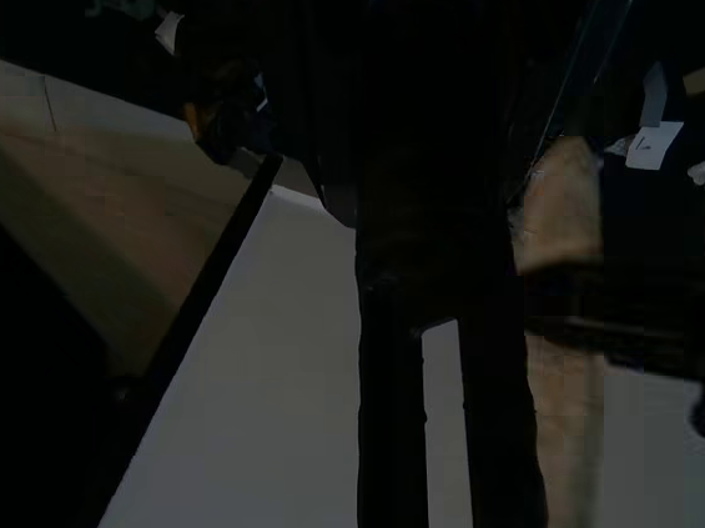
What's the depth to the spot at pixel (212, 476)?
It's about 0.383 m away.
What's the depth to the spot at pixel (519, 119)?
It's about 0.070 m away.
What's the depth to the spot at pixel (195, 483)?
It's about 0.376 m away.
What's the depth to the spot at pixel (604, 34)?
It's about 0.062 m away.
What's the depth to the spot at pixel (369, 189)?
It's about 0.070 m away.
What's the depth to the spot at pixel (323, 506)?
It's about 0.389 m away.
